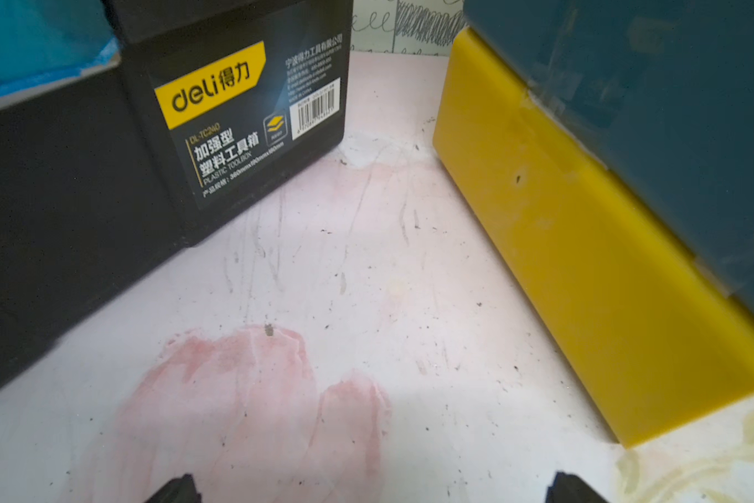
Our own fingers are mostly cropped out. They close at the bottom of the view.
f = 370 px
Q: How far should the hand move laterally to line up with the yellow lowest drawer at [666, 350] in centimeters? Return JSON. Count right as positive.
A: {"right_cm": 10.2}
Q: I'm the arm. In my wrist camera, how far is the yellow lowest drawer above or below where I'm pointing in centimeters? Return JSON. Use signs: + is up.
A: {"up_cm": 1.1}
